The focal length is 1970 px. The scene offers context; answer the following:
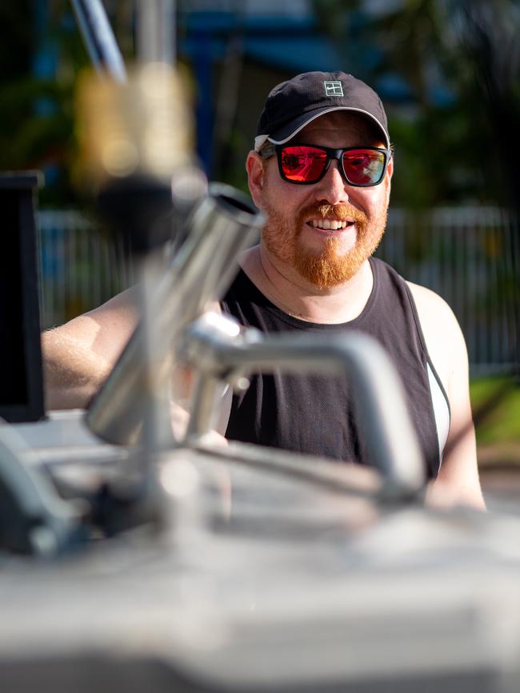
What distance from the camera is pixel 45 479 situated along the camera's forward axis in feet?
6.72

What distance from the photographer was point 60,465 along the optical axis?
7.48ft

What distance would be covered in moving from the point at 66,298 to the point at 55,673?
68.5ft

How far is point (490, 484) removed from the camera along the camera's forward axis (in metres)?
14.0

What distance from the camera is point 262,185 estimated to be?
4440mm

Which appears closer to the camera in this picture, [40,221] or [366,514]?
[366,514]

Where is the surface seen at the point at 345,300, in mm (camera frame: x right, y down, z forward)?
(185, -101, 4277)

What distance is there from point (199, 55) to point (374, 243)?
21858 mm

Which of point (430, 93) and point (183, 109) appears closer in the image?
point (183, 109)

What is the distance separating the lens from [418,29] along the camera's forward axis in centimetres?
2573

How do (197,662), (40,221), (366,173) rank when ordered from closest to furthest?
(197,662), (366,173), (40,221)

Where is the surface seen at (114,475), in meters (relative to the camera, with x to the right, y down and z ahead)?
(-0.15, 0.13, 2.01)

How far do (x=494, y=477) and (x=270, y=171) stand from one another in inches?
400

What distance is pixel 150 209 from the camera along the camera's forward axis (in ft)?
4.51

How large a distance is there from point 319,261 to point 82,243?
18155 millimetres

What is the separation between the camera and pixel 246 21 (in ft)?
102

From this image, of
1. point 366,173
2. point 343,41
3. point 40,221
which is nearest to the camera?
point 366,173

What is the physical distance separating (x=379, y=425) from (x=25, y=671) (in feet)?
1.57

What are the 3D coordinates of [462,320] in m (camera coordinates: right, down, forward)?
(2.26, -0.29, 22.12)

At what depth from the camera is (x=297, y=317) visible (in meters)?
4.23

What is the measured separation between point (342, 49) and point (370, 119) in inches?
904

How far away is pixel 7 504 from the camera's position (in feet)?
5.32

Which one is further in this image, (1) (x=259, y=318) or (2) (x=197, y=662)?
(1) (x=259, y=318)
